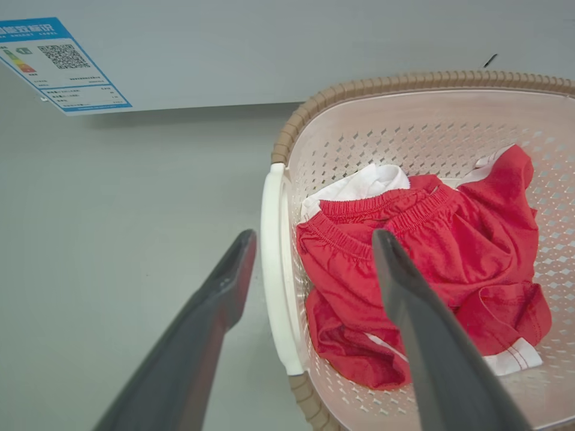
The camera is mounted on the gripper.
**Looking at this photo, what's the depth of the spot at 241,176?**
34.2 cm

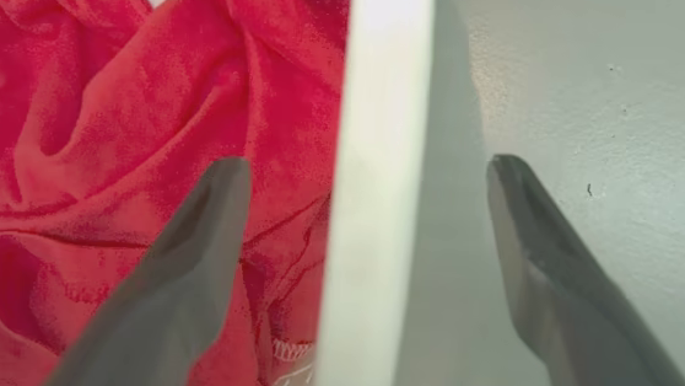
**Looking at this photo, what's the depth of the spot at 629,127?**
21.2 cm

